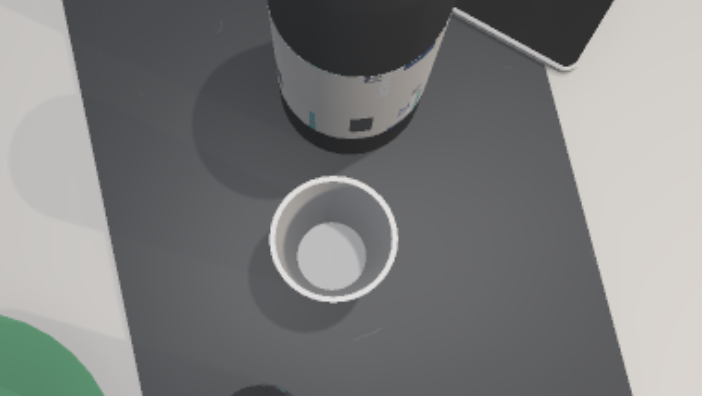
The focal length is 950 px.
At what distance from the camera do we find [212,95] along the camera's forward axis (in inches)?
23.90

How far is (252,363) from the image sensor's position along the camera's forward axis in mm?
576

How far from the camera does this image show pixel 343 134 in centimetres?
55.3

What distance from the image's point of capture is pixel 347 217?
0.575 meters

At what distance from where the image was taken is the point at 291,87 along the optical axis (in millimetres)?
517

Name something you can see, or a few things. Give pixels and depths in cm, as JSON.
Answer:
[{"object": "cup", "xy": [334, 239], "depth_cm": 58.8}]

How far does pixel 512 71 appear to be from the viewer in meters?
0.616

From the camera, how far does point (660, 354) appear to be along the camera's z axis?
58.8cm
